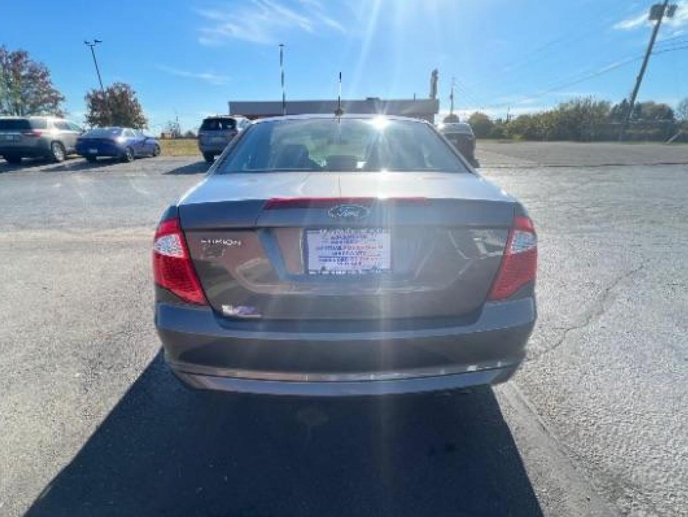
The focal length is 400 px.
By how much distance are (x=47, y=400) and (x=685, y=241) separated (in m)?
7.35

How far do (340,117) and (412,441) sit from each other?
244 cm

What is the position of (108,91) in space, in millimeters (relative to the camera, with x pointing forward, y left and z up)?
(43010, 24936, 17590)

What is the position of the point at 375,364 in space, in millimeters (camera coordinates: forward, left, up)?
(1665, -132, -442)

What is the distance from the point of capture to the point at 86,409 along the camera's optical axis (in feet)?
7.74

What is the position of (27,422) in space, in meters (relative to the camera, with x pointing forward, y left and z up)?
(2.27, 1.81, -0.93)

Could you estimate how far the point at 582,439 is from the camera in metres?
2.11

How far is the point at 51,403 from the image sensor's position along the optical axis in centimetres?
242

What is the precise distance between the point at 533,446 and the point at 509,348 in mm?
695

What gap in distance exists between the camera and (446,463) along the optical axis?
1.98 meters

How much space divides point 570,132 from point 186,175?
185 feet

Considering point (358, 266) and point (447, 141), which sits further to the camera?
point (447, 141)

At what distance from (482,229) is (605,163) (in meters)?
18.7

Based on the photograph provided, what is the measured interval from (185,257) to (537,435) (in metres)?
2.01

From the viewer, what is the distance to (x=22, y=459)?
79.0 inches

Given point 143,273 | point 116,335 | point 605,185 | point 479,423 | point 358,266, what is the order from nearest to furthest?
point 358,266 → point 479,423 → point 116,335 → point 143,273 → point 605,185

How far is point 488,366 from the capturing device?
5.81ft

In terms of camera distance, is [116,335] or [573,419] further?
[116,335]

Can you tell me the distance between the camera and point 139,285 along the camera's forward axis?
13.7 feet

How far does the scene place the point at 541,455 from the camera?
2.01 meters

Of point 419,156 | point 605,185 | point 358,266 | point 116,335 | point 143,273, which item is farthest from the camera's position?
point 605,185

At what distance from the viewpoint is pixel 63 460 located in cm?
199

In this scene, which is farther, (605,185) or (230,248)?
(605,185)
